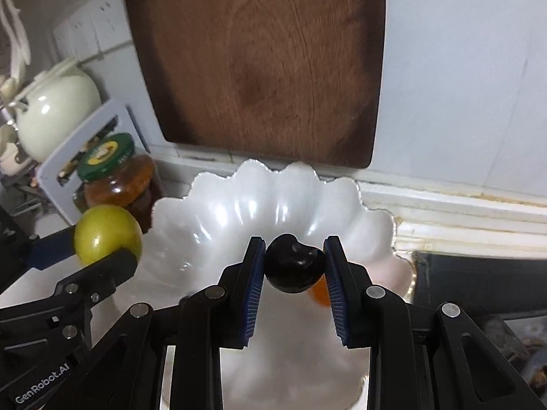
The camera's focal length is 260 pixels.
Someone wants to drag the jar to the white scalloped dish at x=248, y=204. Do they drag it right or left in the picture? Right.
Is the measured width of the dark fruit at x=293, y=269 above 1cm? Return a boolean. True
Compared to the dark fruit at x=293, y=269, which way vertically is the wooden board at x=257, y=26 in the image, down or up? Up.
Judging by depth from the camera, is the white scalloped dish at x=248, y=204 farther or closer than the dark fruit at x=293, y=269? Farther.
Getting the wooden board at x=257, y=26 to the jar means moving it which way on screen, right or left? Left.
